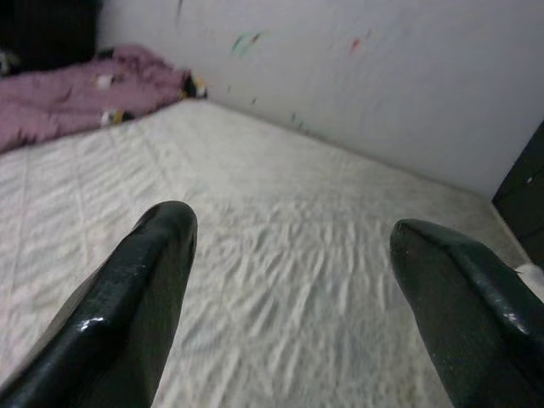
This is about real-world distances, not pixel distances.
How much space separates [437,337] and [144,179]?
804 mm

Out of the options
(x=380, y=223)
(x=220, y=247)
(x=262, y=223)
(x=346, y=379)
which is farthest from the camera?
(x=380, y=223)

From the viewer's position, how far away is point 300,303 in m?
0.592

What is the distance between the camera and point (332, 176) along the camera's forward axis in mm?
1114

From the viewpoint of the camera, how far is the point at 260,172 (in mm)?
999

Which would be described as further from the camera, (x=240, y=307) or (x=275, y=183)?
(x=275, y=183)

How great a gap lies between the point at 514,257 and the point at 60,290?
1.066 metres

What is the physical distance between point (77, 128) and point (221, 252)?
586 millimetres

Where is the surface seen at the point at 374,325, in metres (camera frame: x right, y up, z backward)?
(0.171, -0.213, -0.591)

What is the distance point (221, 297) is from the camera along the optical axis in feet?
1.827

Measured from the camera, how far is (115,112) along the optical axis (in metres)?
1.039

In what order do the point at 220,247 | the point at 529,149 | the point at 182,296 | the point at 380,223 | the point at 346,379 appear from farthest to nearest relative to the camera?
the point at 529,149 → the point at 380,223 → the point at 220,247 → the point at 346,379 → the point at 182,296

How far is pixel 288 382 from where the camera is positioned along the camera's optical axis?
1.506 feet

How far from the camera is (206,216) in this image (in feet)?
2.432

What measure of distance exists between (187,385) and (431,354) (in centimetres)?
41.2

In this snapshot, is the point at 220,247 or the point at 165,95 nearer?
the point at 220,247

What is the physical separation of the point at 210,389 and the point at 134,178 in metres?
0.534

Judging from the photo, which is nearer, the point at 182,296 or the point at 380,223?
the point at 182,296

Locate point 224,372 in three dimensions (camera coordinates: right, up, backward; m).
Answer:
(-0.065, -0.222, -0.447)

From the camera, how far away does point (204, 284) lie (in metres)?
0.571

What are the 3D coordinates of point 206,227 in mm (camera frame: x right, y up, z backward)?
(-141, -51, -707)

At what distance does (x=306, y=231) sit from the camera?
79.3cm

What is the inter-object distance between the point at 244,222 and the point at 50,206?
1.223ft
